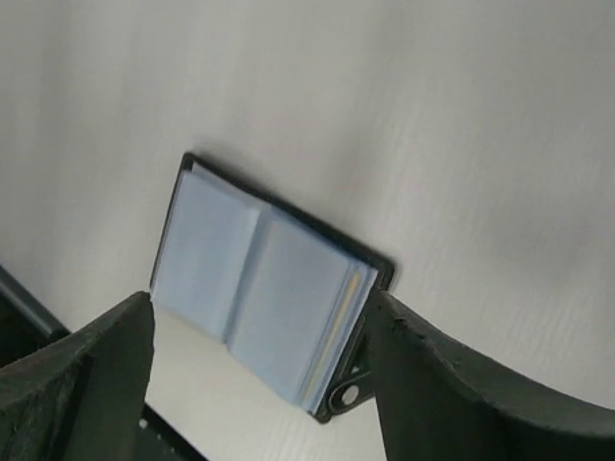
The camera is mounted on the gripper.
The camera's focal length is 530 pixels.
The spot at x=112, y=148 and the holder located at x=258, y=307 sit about 18.5 cm from each other.
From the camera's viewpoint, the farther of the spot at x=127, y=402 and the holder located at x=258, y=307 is the holder located at x=258, y=307.
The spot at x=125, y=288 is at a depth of 40.6 cm.
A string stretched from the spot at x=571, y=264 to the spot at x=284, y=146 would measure 15.7 cm.
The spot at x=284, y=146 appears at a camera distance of 30.1 cm.
